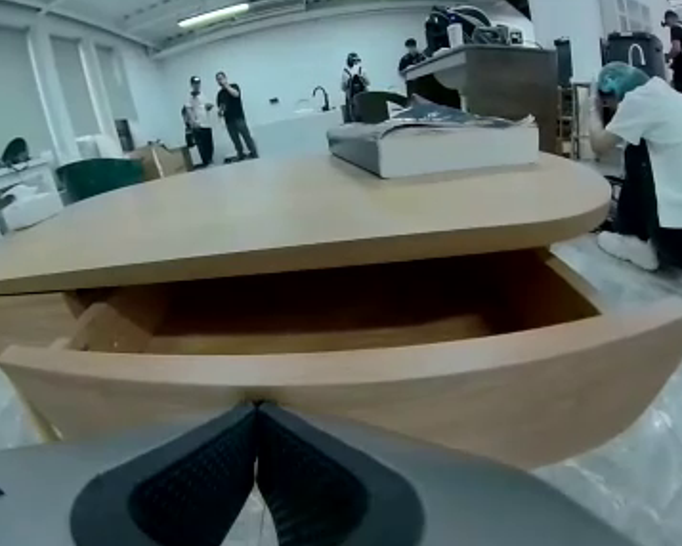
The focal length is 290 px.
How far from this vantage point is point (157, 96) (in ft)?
13.420

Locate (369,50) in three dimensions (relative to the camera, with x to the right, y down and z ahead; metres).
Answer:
(0.730, -3.980, 4.527)

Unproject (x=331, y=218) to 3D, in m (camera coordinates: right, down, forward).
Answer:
(-0.005, -0.033, 0.173)

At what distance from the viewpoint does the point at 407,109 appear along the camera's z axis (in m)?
0.433

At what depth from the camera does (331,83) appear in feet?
15.193

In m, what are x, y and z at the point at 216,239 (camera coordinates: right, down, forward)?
(-0.073, -0.020, 0.159)

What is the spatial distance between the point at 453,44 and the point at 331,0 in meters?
4.768

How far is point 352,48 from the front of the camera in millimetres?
4469

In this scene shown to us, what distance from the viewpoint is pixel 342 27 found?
427.3cm

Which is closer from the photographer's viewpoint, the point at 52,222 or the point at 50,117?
the point at 52,222

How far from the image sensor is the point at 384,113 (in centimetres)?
206.0

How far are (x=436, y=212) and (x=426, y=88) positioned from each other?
186.1 cm

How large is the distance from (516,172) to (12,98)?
392.7cm

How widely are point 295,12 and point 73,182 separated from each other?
180.46 inches

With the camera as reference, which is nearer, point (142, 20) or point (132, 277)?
point (132, 277)

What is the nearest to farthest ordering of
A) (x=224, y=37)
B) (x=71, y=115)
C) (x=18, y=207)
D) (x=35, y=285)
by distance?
1. (x=35, y=285)
2. (x=18, y=207)
3. (x=71, y=115)
4. (x=224, y=37)

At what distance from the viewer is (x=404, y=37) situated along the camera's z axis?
4.529 m

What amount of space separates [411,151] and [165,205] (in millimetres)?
265

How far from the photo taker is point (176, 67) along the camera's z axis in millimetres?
4027

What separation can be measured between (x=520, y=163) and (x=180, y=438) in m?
0.337

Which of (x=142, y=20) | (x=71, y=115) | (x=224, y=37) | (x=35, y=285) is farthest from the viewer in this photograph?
(x=224, y=37)

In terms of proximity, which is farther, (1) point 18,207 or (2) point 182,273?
(1) point 18,207

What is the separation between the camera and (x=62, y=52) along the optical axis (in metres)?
1.900
